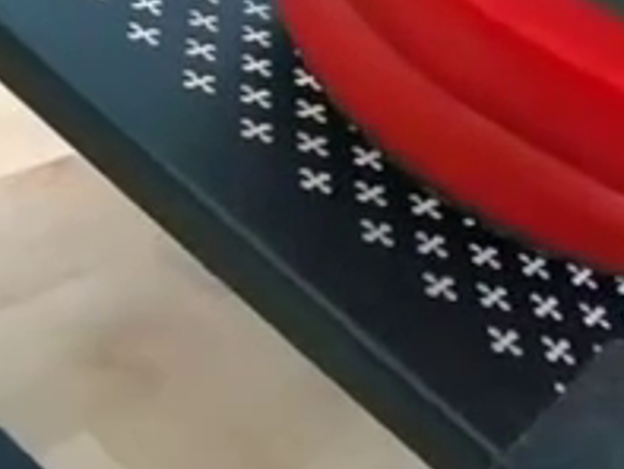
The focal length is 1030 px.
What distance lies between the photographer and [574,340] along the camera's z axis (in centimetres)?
18.8

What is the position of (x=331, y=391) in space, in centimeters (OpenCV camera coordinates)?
(0.7, 5.1, 34.7)

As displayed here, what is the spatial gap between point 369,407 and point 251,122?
63mm

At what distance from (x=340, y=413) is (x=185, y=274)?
71mm

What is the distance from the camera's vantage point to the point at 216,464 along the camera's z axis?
315 mm

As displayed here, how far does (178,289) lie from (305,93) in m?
0.156

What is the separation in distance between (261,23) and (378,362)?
0.093 meters

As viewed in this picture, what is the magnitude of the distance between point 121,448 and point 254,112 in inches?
5.41

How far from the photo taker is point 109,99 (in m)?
0.198

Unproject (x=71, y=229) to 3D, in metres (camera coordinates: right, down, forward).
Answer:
(-0.075, -0.002, 0.365)

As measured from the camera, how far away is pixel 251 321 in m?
0.360

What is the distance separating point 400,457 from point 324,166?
158 millimetres

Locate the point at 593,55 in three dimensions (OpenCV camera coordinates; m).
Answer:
(0.040, -0.026, 0.143)

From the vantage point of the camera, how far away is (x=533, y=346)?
0.601 ft

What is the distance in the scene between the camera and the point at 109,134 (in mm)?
195

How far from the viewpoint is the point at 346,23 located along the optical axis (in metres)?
0.182

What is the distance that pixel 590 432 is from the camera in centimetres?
7.9

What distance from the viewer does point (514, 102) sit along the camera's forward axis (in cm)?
16.3
